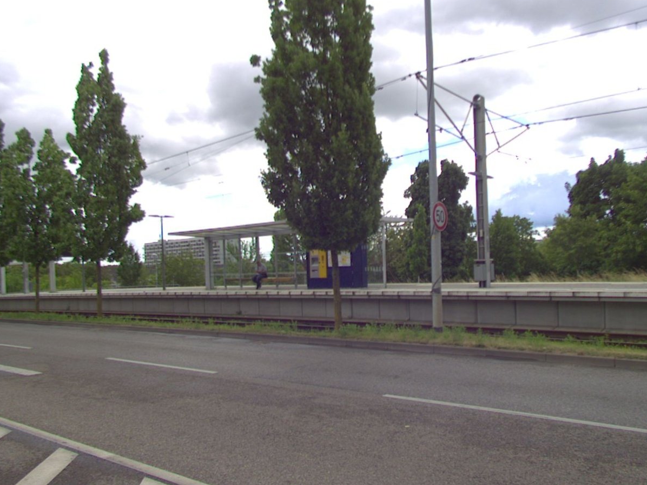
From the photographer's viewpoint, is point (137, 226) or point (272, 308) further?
point (272, 308)

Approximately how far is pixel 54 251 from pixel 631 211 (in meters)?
31.7

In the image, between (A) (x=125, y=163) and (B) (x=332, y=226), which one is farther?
(A) (x=125, y=163)

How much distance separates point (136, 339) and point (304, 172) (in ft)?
19.9

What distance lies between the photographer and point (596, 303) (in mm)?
14354

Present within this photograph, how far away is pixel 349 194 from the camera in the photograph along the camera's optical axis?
1248 centimetres

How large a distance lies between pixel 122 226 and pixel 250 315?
20.5 feet

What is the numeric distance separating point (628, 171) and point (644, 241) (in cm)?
606

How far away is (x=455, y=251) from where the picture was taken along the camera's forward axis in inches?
1731

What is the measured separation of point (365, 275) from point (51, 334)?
11556mm

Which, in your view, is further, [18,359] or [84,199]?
[84,199]

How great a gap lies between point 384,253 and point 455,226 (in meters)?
25.5

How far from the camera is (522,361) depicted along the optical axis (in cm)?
870

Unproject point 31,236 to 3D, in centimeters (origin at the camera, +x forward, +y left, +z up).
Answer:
(2342, 1254, 23)

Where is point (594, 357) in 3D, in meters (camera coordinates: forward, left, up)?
(8.11, -4.15, -1.71)

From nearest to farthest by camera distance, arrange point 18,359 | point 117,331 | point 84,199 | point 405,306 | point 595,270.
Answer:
point 18,359
point 117,331
point 405,306
point 84,199
point 595,270

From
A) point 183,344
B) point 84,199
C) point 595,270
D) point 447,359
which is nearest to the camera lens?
point 447,359

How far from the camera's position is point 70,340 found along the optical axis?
1450 cm

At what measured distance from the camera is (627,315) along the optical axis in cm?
1392

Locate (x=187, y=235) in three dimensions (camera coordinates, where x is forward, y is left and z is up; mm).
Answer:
(25458, 6377, 310)

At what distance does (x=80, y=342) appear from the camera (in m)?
13.9

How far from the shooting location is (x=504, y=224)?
7569 cm

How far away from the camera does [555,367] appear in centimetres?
805
